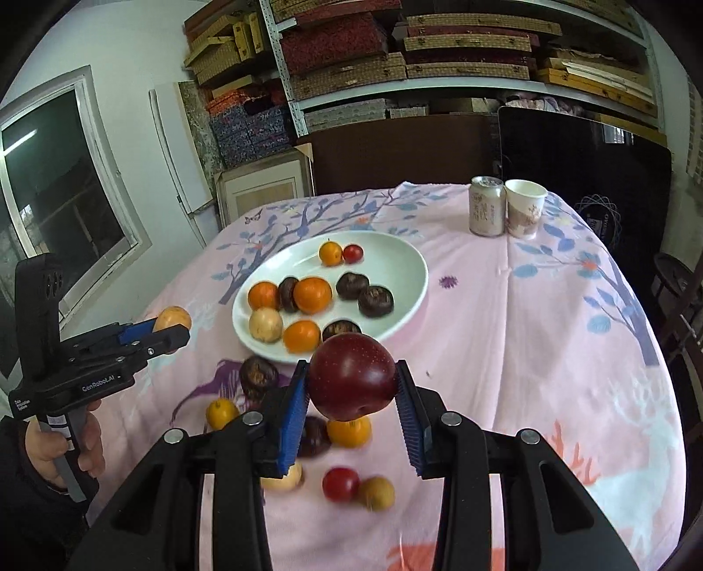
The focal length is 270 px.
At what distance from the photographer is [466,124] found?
887 millimetres

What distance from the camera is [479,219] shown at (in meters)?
0.396

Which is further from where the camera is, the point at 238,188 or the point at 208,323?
the point at 238,188

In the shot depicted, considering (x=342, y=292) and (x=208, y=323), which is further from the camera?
(x=208, y=323)

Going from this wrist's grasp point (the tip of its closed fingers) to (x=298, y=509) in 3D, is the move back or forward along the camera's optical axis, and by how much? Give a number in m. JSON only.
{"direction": "forward", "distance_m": 0.042}

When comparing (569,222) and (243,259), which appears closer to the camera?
(569,222)

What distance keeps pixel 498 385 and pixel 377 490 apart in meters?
0.143

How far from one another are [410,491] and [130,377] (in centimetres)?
21.7

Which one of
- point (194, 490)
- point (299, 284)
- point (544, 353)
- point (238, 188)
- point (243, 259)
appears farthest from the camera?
point (238, 188)

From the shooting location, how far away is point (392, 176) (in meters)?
1.134

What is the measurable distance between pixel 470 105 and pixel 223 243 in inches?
43.91

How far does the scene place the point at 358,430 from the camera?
19.3 cm

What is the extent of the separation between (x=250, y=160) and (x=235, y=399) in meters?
1.528

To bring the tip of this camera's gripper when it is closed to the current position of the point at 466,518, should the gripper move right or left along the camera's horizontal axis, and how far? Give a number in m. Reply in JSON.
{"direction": "right", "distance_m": 0.022}

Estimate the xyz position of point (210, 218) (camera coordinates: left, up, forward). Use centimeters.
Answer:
(88.5, 50.1, 146.0)

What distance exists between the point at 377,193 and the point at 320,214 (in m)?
0.146

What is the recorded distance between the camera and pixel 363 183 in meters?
1.192

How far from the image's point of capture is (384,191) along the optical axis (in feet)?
2.049

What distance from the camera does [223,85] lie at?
109.4 cm

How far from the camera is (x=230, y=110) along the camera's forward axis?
1178 millimetres

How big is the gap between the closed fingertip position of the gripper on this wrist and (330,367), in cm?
3.0

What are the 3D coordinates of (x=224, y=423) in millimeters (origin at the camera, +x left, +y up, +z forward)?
(125, -120, 222)

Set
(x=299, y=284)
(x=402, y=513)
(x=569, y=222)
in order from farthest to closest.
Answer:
(x=569, y=222) → (x=299, y=284) → (x=402, y=513)

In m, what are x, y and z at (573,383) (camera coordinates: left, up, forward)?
(-0.210, -0.080, 0.186)

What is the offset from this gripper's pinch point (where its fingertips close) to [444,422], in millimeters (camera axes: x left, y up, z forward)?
(-26, 0, -58)

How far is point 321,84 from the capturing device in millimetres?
933

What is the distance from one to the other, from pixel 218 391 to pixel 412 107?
1293 millimetres
